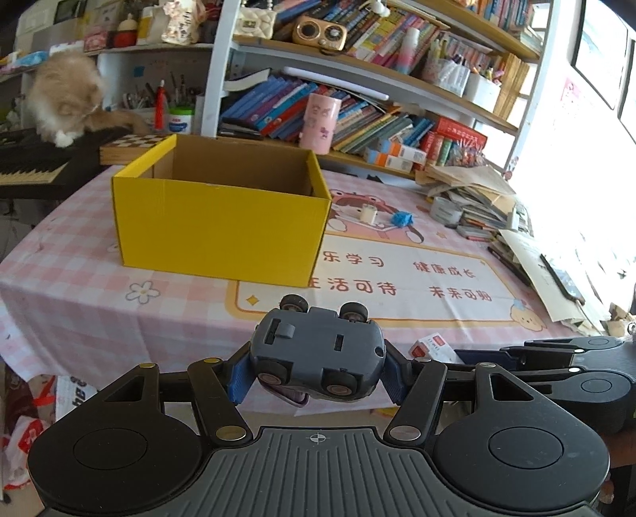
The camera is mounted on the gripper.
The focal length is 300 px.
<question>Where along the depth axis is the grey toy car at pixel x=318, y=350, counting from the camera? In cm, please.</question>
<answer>11.7 centimetres.</answer>
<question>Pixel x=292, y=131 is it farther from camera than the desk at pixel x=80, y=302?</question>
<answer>Yes.</answer>
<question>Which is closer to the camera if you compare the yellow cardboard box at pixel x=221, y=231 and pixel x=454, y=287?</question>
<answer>The yellow cardboard box at pixel x=221, y=231.</answer>
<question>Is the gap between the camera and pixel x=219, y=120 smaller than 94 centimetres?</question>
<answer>Yes.</answer>
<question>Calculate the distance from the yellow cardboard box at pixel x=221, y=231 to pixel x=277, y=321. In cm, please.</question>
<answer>19.9 centimetres.</answer>
